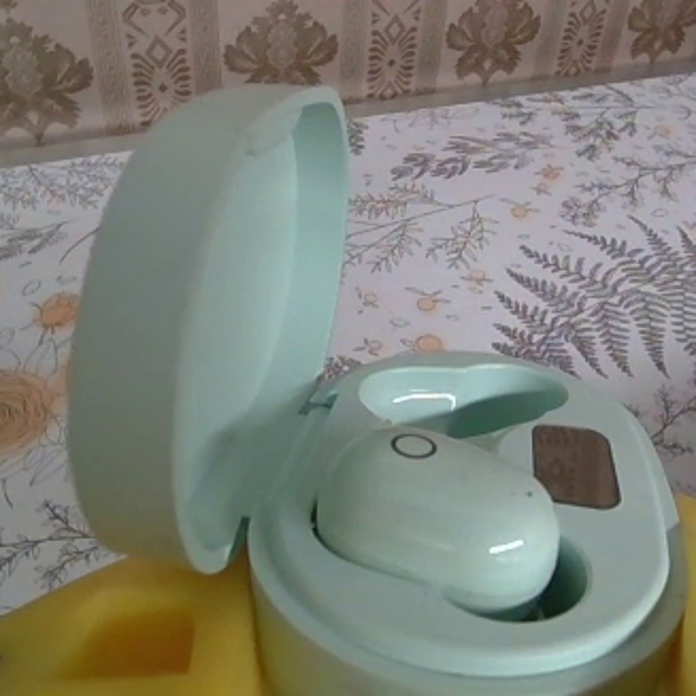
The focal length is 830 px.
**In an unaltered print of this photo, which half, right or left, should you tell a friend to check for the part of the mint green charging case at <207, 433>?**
Left

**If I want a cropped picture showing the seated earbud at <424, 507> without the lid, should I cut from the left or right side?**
Left

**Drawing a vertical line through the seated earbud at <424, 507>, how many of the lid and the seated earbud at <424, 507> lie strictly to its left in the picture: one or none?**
One

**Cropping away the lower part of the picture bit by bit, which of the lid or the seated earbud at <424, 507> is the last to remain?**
The lid

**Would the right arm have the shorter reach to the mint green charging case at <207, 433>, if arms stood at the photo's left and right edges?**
No

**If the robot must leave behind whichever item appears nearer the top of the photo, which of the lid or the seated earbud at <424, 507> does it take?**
The seated earbud

